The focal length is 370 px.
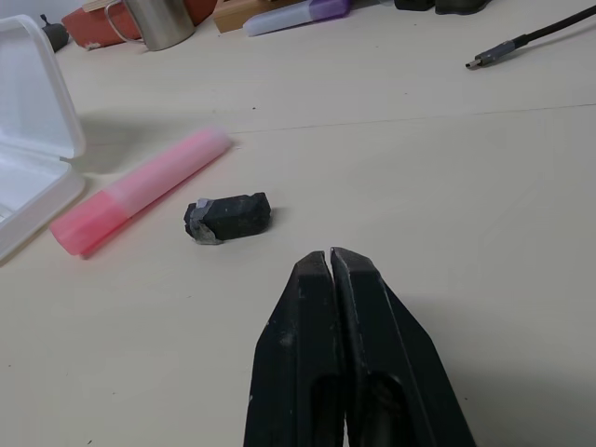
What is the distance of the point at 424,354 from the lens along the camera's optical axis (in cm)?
6.3

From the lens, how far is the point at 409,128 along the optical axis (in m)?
0.196

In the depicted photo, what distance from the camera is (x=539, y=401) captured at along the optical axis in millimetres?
94

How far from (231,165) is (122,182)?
2.50 inches

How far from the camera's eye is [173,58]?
1.441 ft

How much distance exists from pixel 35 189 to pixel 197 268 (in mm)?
184

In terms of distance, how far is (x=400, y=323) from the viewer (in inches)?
2.66

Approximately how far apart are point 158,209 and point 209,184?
0.033 meters

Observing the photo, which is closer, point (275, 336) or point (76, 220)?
point (275, 336)

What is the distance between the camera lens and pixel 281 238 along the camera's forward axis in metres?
0.168

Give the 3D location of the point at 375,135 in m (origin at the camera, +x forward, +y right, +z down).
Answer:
(0.200, 0.045, -0.048)

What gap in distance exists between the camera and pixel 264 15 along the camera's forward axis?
39.7cm

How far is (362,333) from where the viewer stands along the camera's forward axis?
0.063 metres

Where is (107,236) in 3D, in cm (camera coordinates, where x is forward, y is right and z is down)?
(20.2, -10.3, 0.7)

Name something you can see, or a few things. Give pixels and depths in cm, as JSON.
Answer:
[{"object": "highlighter", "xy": [140, 193], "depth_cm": 20.7}]

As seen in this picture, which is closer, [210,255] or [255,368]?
[255,368]

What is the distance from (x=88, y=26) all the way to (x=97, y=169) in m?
0.421

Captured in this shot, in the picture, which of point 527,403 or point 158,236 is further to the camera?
point 158,236
